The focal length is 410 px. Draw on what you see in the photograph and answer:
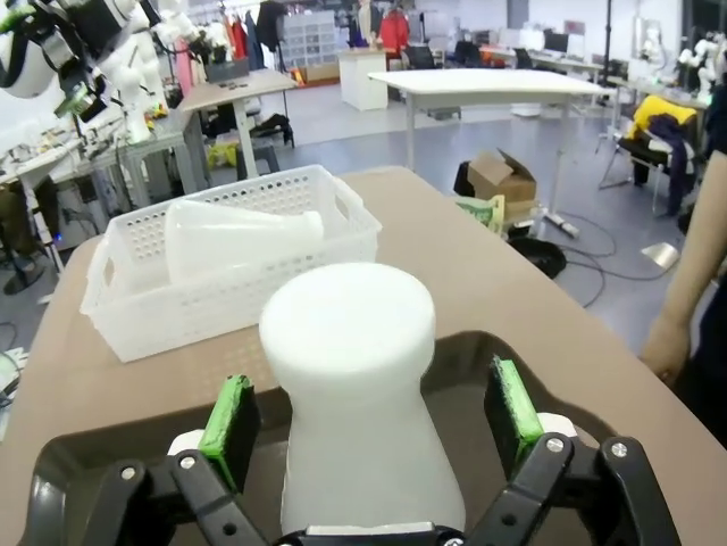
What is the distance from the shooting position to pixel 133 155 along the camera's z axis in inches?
68.96

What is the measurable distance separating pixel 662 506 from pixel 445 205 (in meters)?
0.535

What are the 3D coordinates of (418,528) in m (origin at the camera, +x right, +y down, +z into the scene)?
(0.011, 0.051, 0.074)

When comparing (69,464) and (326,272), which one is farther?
(69,464)

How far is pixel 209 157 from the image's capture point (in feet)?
10.899

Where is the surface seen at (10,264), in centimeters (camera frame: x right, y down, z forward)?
(-282.2, -14.1, 241.1)

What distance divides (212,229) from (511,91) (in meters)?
1.603

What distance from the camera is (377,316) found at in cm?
11.6

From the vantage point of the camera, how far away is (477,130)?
13.136 feet

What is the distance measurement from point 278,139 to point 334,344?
409.6 cm

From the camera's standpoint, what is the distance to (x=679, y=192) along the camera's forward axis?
222.8cm

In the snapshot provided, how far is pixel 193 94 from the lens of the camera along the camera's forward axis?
2.112 m

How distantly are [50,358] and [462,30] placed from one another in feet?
20.623

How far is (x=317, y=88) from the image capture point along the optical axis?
6505 millimetres

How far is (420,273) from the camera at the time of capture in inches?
17.18

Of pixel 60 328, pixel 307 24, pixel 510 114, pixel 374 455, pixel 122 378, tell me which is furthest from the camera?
pixel 307 24

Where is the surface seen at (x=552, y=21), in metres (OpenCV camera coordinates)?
(2.813, -3.905, 4.846)

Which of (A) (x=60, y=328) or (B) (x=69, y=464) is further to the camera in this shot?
(A) (x=60, y=328)

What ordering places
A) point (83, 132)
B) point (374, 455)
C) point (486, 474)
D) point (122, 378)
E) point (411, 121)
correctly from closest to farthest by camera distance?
1. point (374, 455)
2. point (486, 474)
3. point (122, 378)
4. point (411, 121)
5. point (83, 132)

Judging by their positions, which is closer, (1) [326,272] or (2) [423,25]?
(1) [326,272]

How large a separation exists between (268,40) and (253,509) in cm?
413.7

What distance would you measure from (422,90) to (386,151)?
204.8cm

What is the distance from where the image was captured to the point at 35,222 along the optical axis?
5.840 ft
